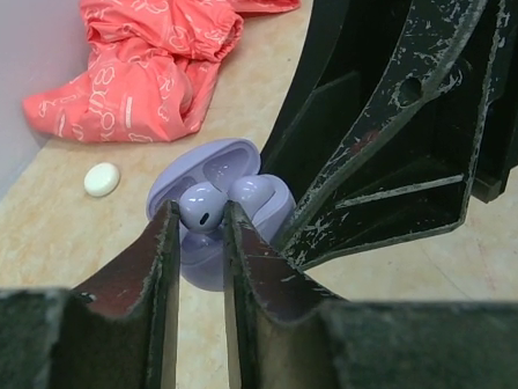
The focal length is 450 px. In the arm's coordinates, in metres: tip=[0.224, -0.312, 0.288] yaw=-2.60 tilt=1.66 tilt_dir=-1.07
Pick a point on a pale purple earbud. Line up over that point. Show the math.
Pale purple earbud: at (201, 202)
Going straight down, the gripper lands at: (204, 214)
Gap right in the image ≈ 0.003 m
Gap up in the image ≈ -0.004 m
Image right, in the arm's axes = (cos(yaw), sin(yaw)) = (cos(-2.60), sin(-2.60)) = (-0.857, -0.516)
Image up, in the arm's axes = (-sin(yaw), cos(yaw)) = (0.516, -0.857)
Move = gap right × image right + gap up × image up = 0.003 × (-0.857, -0.516) + (-0.004) × (0.516, -0.857) = (-0.005, 0.002) m
New position = tip + move = (0.224, -0.312) + (-0.005, 0.002) = (0.219, -0.310) m
Distance to move = √((-0.005)² + 0.002²) = 0.005 m
Lined up already (within 0.02 m)? 0.005 < 0.02, so yes
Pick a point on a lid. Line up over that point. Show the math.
Lid: at (220, 161)
Going straight down, the gripper lands at: (204, 214)
Gap right in the image ≈ 0.006 m
Gap up in the image ≈ 0.023 m
Image right, in the arm's axes = (cos(yaw), sin(yaw)) = (cos(-2.60), sin(-2.60)) = (-0.857, -0.516)
Image up, in the arm's axes = (-sin(yaw), cos(yaw)) = (0.516, -0.857)
Move = gap right × image right + gap up × image up = 0.006 × (-0.857, -0.516) + 0.023 × (0.516, -0.857) = (0.007, -0.023) m
New position = tip + move = (0.224, -0.312) + (0.007, -0.023) = (0.231, -0.335) m
Distance to move = √(0.007² + (-0.023)²) = 0.024 m
Lined up already (within 0.02 m)? 0.024 ≥ 0.02, so no
